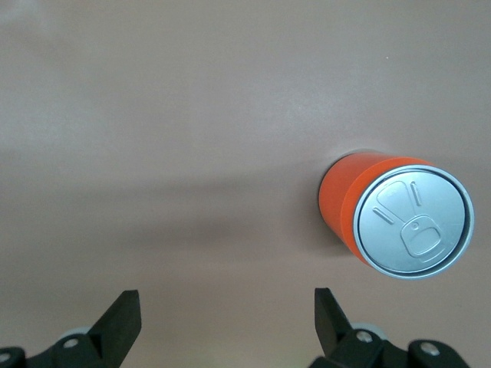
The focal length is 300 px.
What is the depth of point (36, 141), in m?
0.627
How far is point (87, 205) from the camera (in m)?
0.644
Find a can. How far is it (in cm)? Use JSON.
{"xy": [400, 211], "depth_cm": 41.6}
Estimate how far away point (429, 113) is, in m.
0.585
